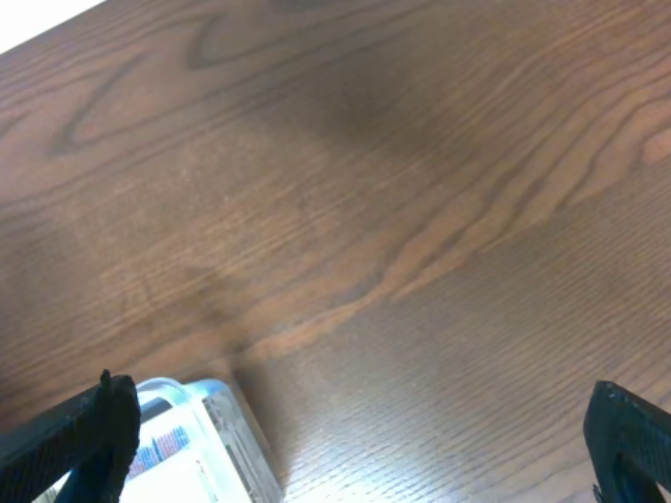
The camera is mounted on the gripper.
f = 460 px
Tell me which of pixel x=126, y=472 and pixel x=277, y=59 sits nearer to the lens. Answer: pixel x=126, y=472
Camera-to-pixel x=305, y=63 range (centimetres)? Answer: 37.8
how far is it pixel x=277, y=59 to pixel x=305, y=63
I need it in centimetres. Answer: 2.4
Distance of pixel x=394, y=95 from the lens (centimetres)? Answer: 36.6
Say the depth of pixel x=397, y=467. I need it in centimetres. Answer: 32.7
